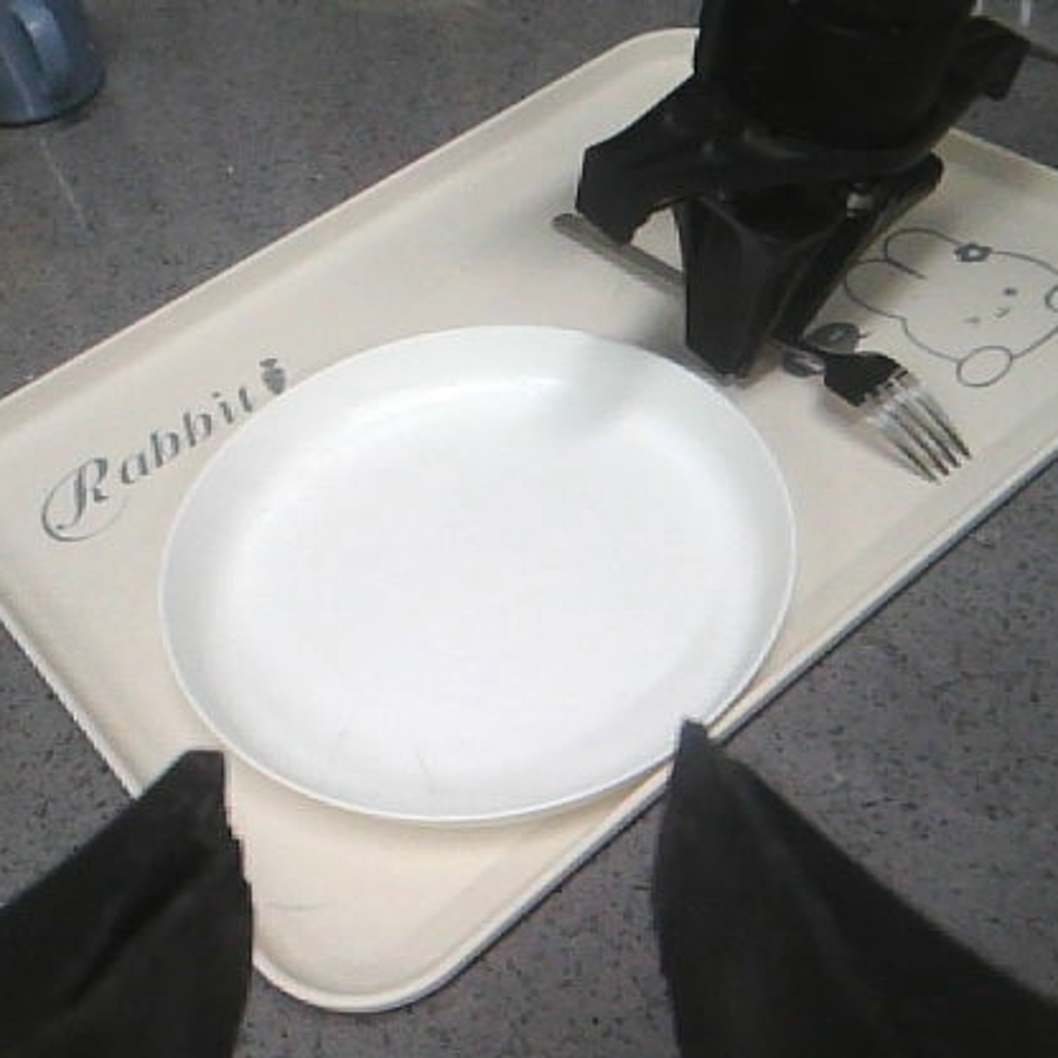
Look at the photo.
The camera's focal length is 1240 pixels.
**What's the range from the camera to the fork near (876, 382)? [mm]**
The depth is 383 millimeters.

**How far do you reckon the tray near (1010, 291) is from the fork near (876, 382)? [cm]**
Around 8.0 centimeters.

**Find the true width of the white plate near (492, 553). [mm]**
I'd put it at 180 millimeters.

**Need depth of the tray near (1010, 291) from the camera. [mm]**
424 millimeters from the camera.

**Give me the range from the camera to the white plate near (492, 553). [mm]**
Depth: 378 millimeters.

